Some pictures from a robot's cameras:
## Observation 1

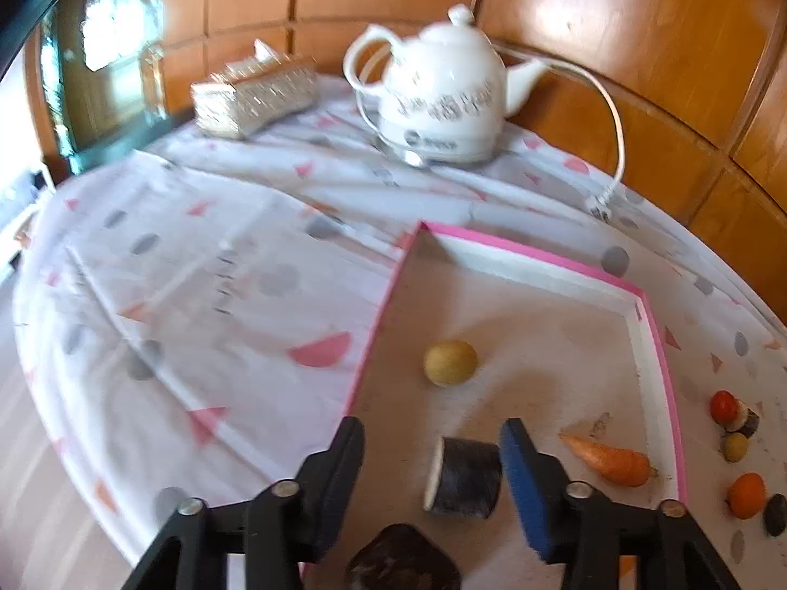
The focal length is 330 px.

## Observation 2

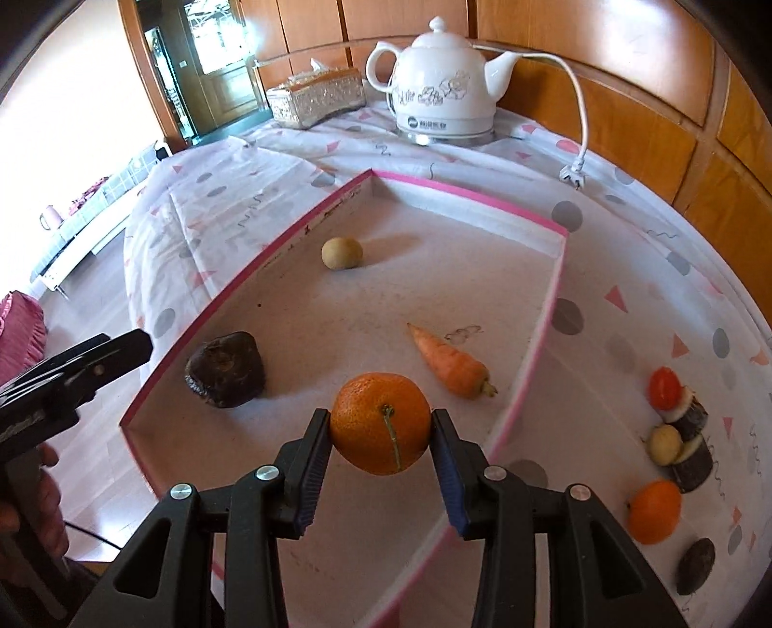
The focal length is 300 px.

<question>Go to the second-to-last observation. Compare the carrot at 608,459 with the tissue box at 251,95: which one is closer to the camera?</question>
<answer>the carrot</answer>
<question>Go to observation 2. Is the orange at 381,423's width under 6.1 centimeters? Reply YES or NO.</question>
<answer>YES</answer>
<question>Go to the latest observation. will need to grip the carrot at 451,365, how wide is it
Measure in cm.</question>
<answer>1.9 centimeters</answer>
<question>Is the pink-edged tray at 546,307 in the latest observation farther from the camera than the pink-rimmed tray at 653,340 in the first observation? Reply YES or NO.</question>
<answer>NO</answer>
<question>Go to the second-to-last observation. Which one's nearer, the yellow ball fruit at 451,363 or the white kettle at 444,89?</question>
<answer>the yellow ball fruit</answer>
